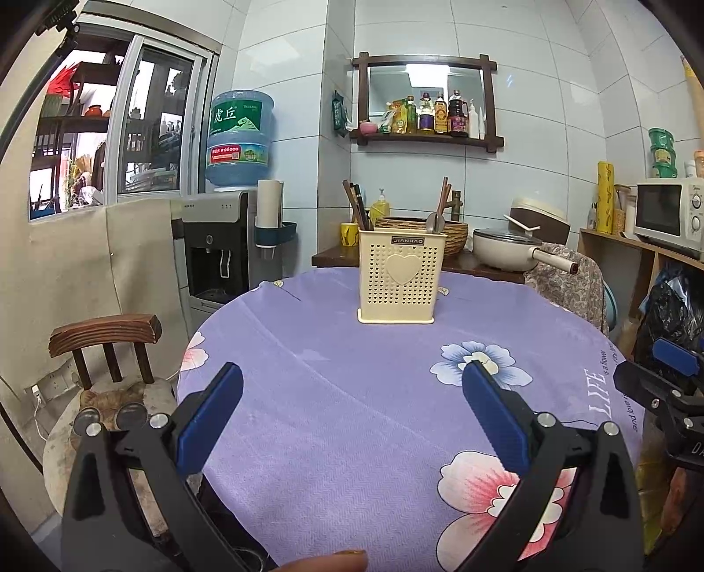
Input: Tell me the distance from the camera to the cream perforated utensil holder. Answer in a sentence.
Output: The range from the camera to the cream perforated utensil holder is 42.2cm.
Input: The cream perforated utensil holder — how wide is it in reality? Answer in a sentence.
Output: The cream perforated utensil holder has a width of 13.1cm.
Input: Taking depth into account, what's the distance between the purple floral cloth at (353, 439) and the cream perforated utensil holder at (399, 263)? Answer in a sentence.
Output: Taking depth into account, the purple floral cloth at (353, 439) and the cream perforated utensil holder at (399, 263) are 28.1cm apart.
